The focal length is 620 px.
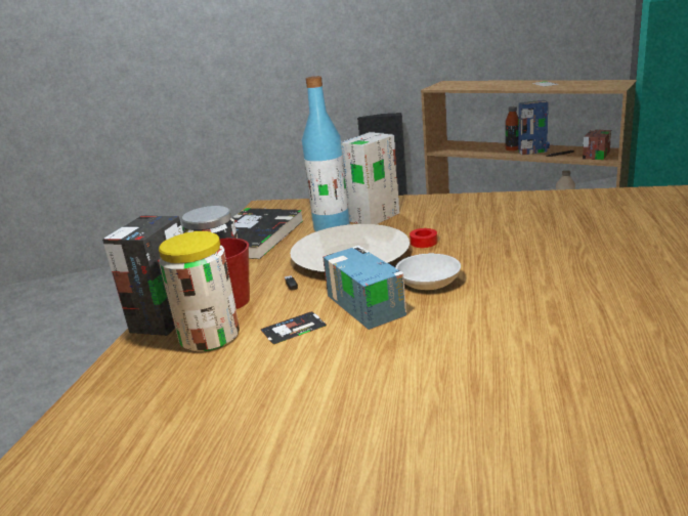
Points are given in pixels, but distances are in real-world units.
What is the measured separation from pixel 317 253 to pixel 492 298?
1.170ft

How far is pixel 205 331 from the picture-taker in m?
0.868

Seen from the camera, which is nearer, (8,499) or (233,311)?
(8,499)

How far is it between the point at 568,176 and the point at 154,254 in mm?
1708

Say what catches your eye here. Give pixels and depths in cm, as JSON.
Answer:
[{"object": "box", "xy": [371, 178], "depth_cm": 122.8}, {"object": "bowl", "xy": [429, 270], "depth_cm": 103.2}, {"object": "card", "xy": [293, 328], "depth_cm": 91.8}]

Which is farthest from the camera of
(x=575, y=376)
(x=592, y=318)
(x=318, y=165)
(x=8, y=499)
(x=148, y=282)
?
(x=318, y=165)

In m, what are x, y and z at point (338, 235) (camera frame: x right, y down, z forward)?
(-0.011, -0.043, 1.198)

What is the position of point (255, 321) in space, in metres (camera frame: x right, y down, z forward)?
(-0.134, 0.097, 0.950)

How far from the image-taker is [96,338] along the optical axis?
2.763 meters

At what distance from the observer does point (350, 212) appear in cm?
128.8

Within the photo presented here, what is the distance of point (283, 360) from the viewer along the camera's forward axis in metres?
0.842

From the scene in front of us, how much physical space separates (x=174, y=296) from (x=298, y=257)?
0.301 m

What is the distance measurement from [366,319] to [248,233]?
0.426 meters

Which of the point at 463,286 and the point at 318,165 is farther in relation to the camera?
the point at 318,165

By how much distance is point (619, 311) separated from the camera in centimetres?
86.0

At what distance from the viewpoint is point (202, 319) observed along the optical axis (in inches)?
33.87

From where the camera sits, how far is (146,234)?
89.5cm

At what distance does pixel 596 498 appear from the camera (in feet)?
1.863
